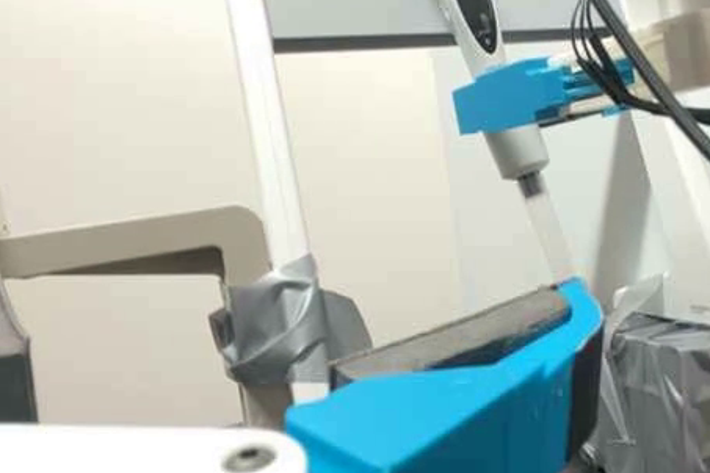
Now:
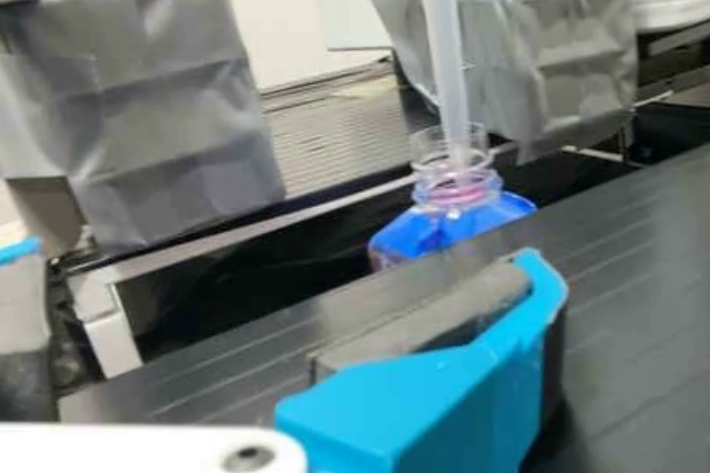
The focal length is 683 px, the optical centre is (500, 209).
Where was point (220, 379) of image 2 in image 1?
out of view
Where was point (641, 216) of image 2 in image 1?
out of view
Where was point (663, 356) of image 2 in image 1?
out of view
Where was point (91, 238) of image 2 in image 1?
out of view
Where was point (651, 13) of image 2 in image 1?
out of view
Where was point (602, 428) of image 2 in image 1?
out of view
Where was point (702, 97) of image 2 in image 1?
out of view
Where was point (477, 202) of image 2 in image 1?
out of view
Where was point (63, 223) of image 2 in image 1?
out of view
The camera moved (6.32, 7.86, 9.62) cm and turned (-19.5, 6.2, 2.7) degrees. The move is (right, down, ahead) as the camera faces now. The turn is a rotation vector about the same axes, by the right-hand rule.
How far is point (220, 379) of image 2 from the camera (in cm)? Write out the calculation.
Same point in image 1: out of view, so can't triangulate
Depth by eye ≈ 20.0 cm
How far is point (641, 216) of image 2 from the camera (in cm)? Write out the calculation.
Same point in image 1: out of view, so can't triangulate
Depth by eye ≈ 27.0 cm
